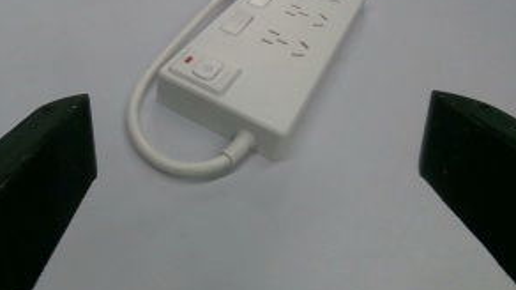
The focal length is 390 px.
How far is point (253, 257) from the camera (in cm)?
18.3
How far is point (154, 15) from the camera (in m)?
0.317
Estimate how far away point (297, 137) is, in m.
0.241
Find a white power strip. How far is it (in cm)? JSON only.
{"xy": [239, 78], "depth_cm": 23.6}
